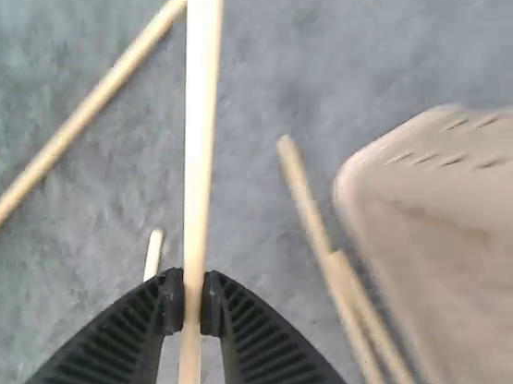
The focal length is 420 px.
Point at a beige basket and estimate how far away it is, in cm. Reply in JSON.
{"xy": [423, 197], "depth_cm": 13.8}
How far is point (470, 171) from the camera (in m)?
0.128
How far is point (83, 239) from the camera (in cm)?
19.2
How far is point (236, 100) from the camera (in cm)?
18.5
